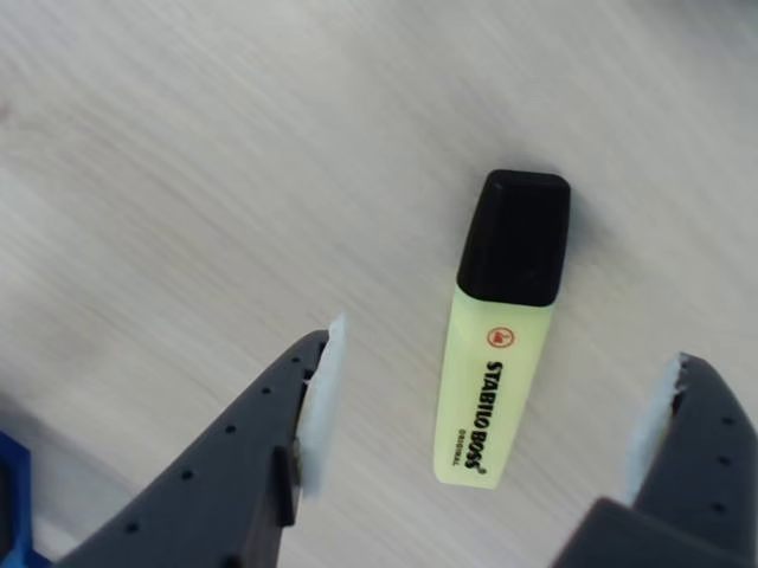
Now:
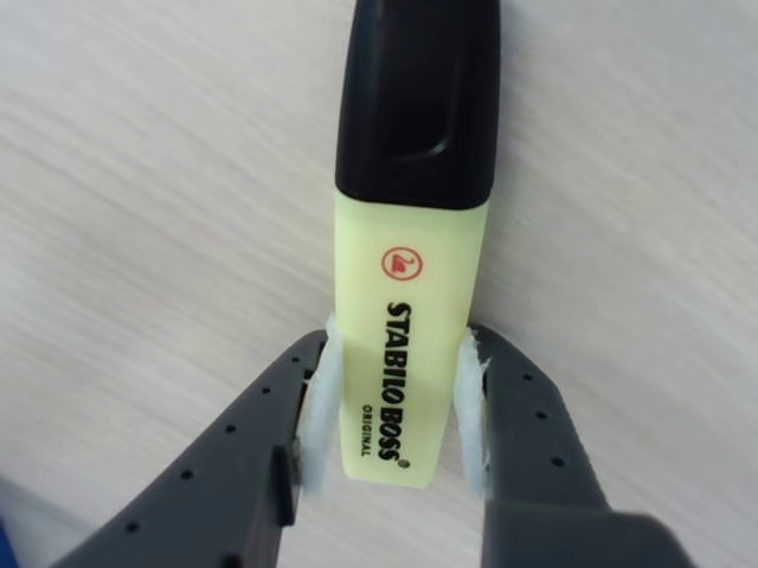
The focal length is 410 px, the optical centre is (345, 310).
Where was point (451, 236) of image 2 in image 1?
moved
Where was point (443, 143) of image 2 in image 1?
moved
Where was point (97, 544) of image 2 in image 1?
on the gripper
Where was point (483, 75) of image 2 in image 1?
moved
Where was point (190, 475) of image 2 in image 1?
on the gripper
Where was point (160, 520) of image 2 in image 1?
on the gripper
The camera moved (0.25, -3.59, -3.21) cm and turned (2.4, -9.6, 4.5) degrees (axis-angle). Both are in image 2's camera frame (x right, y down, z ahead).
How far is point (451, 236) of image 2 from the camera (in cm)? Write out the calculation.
In image 1: it moved, so can't triangulate
Depth by eye ≈ 9.5 cm
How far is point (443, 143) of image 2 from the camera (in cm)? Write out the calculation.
In image 1: it moved, so can't triangulate
Depth by eye ≈ 8.6 cm
